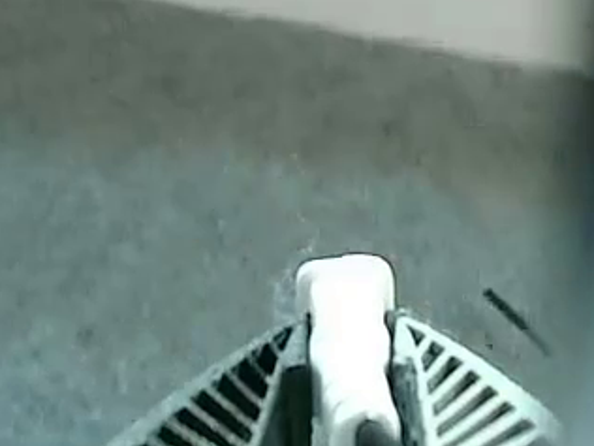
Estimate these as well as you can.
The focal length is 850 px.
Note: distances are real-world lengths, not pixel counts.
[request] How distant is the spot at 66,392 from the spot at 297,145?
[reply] ~161 mm
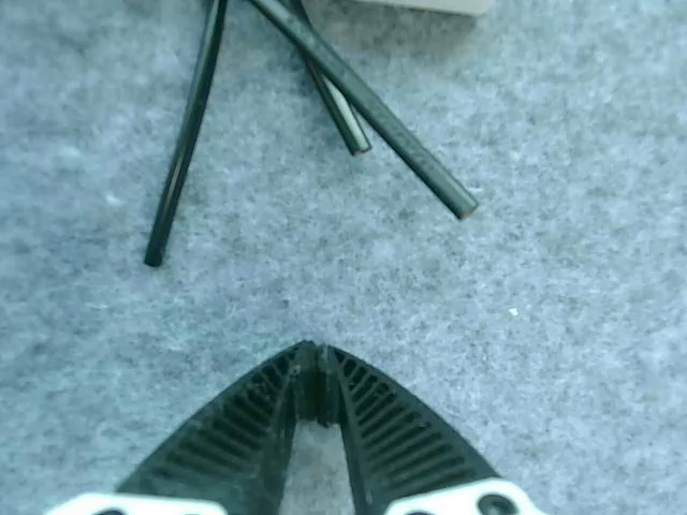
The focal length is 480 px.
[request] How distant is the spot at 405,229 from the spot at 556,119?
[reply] ~50 mm
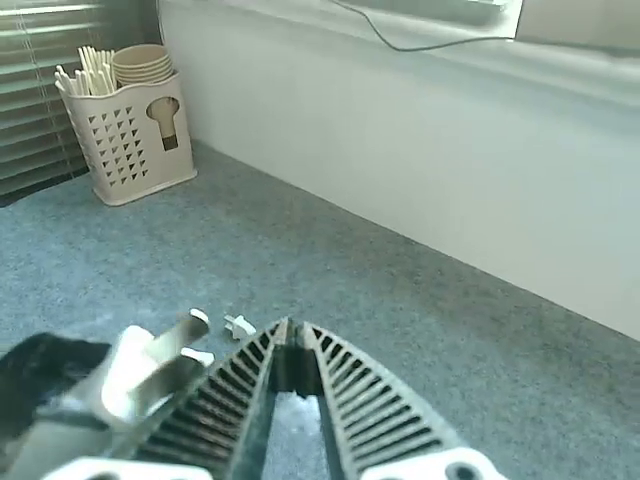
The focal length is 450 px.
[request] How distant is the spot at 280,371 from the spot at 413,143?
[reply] ~471 mm
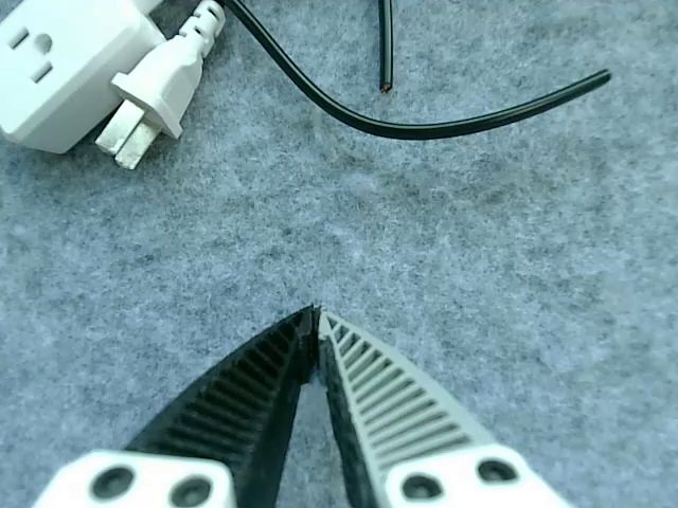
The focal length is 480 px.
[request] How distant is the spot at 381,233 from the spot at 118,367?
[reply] ~84 mm
